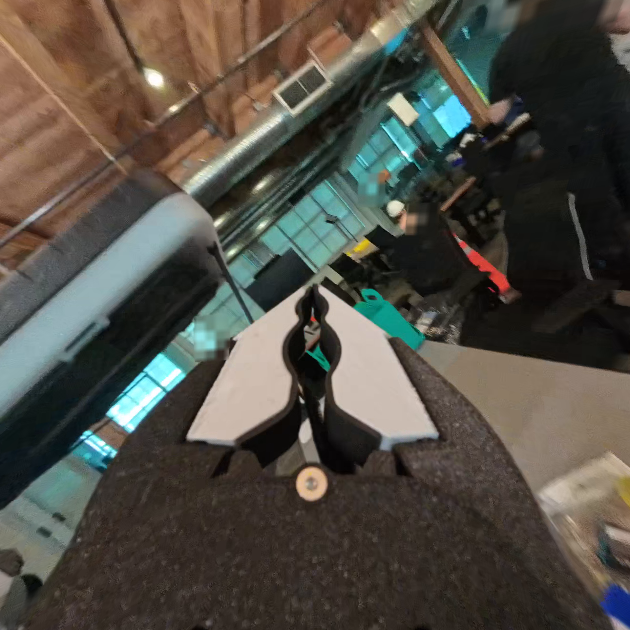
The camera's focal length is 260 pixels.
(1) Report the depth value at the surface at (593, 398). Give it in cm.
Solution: approximately 56.3 cm
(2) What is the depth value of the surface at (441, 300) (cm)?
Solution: approximately 167.1 cm
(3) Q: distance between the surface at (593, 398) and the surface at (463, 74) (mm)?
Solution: approximately 5955 mm
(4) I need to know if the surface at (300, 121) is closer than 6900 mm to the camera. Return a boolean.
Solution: true
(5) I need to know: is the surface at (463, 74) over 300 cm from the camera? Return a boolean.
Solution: true
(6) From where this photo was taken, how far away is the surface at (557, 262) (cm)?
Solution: approximately 94.0 cm
